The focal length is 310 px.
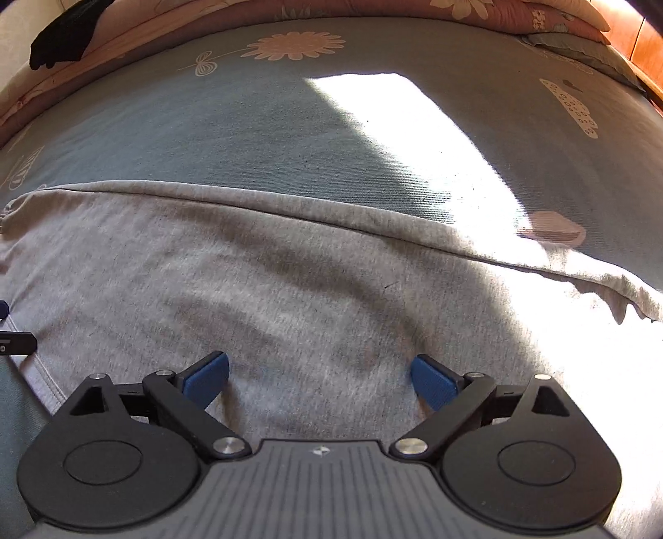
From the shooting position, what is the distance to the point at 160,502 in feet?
0.124

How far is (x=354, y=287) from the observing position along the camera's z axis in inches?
6.64

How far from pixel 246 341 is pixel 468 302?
122 mm

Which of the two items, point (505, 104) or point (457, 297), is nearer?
point (457, 297)

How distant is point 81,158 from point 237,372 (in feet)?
1.177

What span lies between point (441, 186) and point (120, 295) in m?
0.234

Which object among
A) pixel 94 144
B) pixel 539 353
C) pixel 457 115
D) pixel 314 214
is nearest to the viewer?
pixel 539 353

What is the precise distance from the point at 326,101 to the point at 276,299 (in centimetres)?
20.8

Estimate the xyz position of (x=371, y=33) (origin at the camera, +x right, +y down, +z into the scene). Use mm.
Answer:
(80, -400, 366)

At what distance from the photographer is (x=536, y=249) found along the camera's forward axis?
16.0 cm

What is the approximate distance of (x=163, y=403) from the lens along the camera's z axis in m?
0.071

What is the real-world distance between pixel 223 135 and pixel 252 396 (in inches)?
8.87

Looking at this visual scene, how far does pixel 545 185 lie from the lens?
191 millimetres

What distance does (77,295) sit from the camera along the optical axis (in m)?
0.183

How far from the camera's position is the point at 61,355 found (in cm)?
16.3

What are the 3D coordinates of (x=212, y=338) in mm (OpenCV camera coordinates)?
(-60, 30, 163)

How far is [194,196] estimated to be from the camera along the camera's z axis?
8.21 inches

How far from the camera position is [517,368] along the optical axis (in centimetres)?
13.5

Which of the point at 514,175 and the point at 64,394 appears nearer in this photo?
the point at 64,394

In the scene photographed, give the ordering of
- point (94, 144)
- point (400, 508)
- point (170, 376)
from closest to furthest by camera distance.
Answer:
1. point (400, 508)
2. point (170, 376)
3. point (94, 144)

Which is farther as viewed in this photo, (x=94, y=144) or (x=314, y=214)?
(x=94, y=144)

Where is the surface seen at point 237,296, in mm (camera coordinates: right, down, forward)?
(-48, 6, 174)

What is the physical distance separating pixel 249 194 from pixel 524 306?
18.9 centimetres
